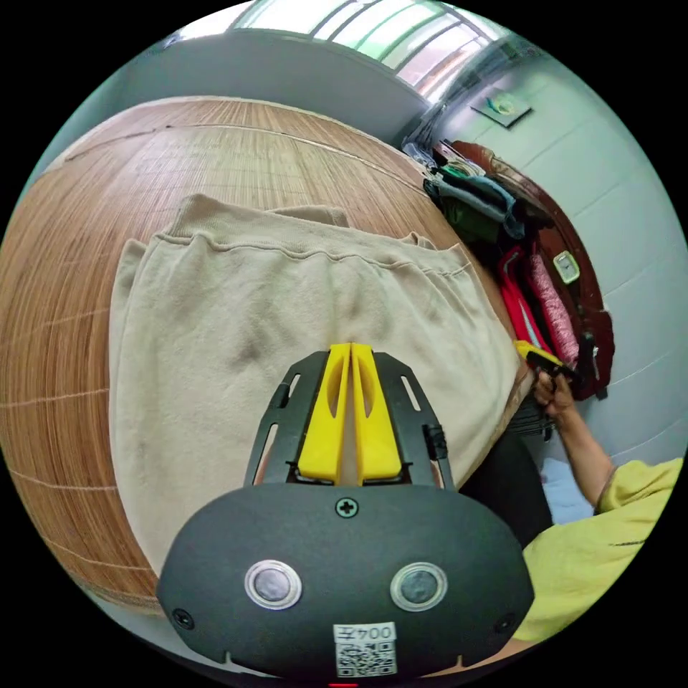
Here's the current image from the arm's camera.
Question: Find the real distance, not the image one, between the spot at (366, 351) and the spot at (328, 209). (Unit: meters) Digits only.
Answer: 0.218

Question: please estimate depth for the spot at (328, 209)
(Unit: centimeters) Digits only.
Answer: 22.8

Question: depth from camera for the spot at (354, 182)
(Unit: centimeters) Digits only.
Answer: 35.6

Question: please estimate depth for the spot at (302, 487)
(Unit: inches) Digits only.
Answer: 2.0

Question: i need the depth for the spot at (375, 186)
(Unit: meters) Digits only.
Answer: 0.405

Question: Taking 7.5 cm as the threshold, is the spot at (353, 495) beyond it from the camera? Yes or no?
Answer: No

